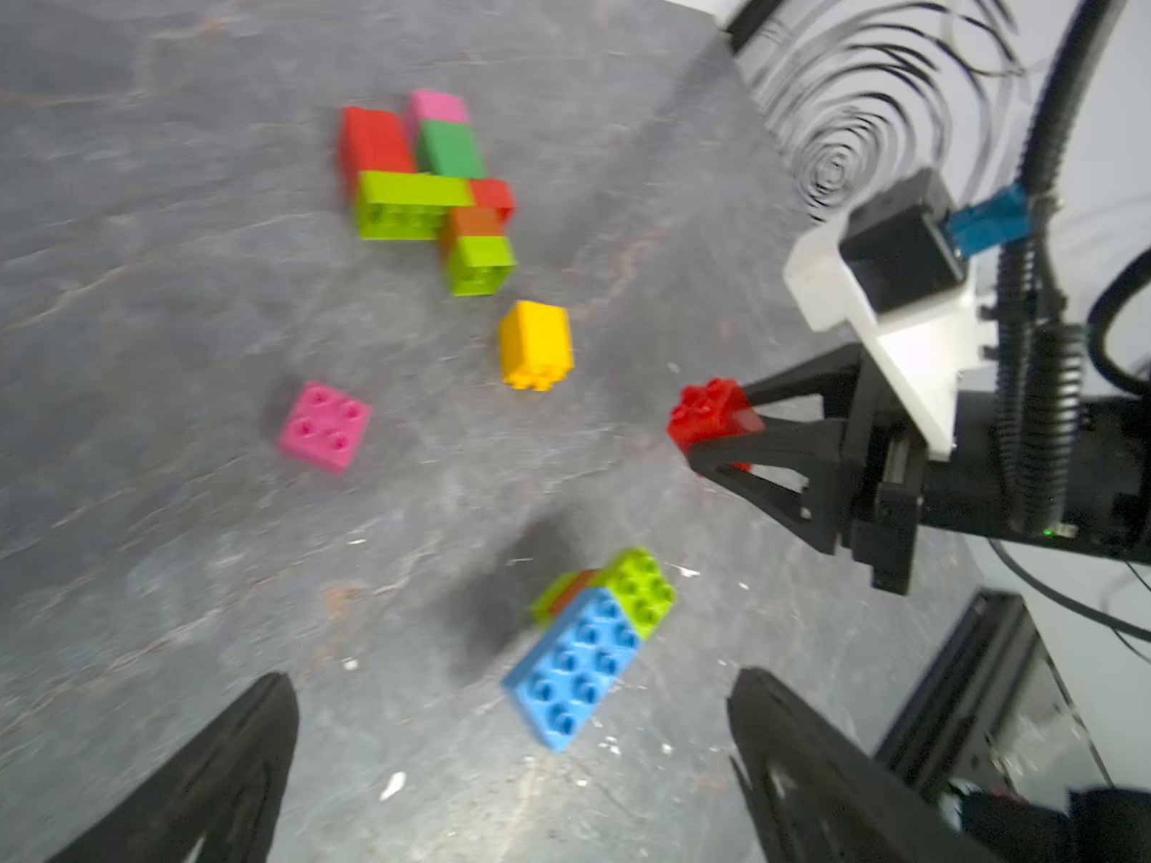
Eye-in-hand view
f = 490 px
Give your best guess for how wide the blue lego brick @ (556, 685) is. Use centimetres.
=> Maybe 3.6 cm.
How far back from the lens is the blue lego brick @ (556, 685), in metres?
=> Approximately 0.209 m.
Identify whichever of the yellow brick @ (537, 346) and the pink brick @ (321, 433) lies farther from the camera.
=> Farther: the yellow brick
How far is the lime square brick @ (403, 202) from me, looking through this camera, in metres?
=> About 0.275 m.
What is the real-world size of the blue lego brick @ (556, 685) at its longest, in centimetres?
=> I'd say 6.4 cm.
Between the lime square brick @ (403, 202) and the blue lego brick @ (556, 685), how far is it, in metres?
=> They're about 0.247 m apart.
